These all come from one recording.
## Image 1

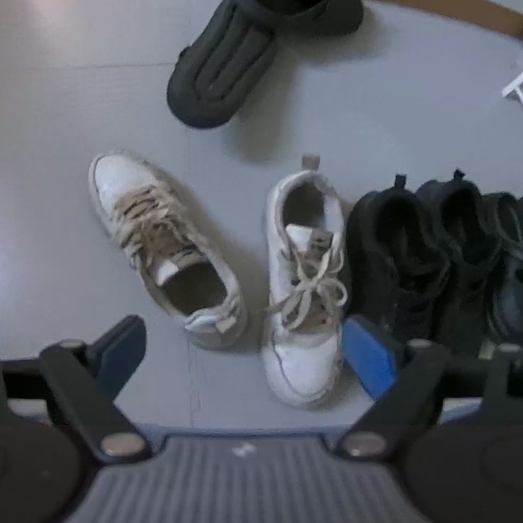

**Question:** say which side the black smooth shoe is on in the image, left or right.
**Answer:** Right

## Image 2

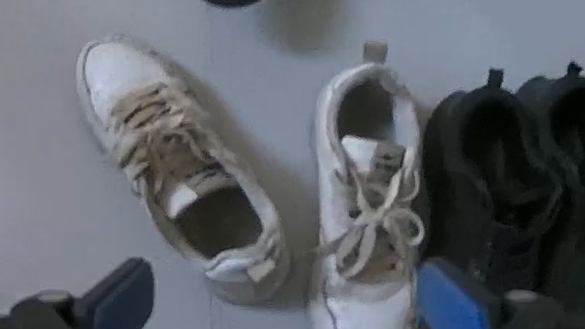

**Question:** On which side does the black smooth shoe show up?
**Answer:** Right

